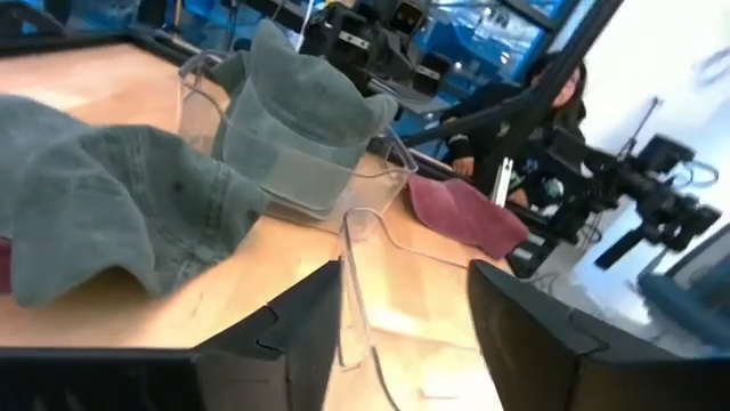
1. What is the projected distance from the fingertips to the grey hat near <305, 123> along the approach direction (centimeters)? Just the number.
31.0
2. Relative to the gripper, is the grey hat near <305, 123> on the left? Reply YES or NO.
YES
